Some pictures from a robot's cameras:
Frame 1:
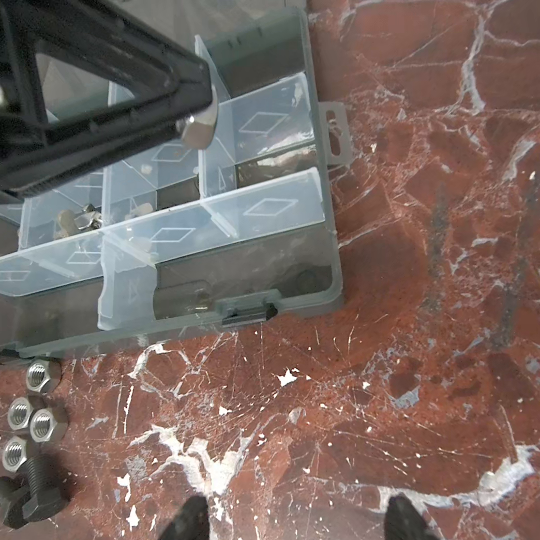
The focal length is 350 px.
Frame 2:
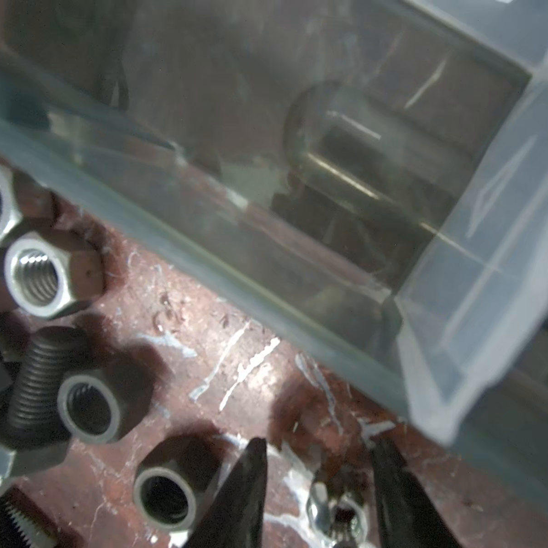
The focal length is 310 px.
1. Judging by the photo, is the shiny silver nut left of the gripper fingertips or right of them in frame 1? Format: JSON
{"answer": "left"}
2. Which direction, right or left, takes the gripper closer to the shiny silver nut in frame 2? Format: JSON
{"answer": "left"}
